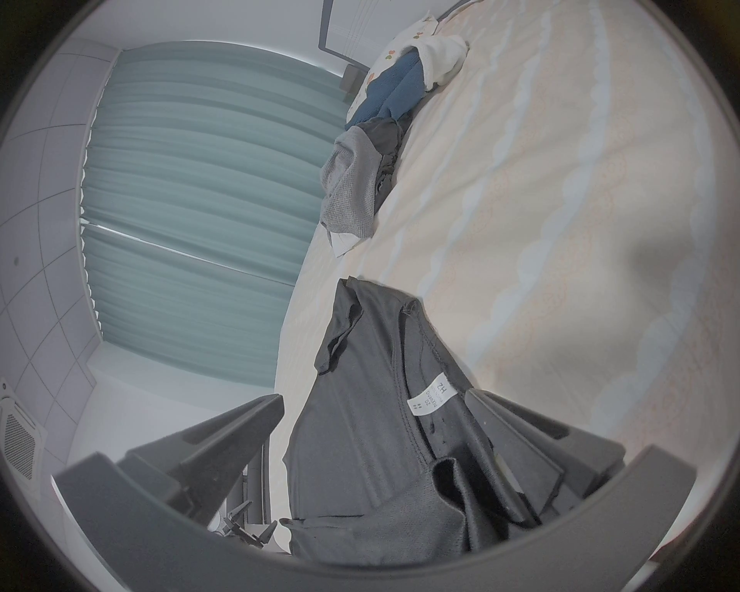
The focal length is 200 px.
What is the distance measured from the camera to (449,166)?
179 mm

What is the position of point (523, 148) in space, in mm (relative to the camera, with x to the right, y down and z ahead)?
(114, -110, 104)

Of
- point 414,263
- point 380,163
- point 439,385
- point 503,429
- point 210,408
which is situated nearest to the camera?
point 503,429

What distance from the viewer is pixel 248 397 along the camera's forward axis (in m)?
2.079

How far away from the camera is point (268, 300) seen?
1769mm

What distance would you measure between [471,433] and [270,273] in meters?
1.828

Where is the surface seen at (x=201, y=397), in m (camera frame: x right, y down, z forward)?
(-1.936, 1.168, 1.718)

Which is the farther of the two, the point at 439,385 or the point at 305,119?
the point at 305,119

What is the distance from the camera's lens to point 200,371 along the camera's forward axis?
186.5cm

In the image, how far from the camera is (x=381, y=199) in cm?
29.1

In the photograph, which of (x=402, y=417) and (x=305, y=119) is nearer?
(x=402, y=417)

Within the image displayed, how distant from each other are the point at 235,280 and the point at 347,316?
176.0 centimetres

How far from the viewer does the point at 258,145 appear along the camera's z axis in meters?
1.113

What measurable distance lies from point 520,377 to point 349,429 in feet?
0.654

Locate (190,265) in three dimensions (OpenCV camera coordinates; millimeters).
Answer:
(-1552, -266, 1366)

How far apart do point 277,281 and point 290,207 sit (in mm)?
657

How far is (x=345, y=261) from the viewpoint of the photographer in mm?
391

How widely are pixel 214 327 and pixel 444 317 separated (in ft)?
7.469

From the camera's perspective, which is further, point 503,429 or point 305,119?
point 305,119

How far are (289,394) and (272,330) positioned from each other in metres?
1.481

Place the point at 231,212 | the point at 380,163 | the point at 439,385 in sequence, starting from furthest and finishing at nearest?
the point at 231,212 → the point at 380,163 → the point at 439,385

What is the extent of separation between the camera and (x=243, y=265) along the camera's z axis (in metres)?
1.537

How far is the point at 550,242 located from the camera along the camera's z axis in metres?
0.085
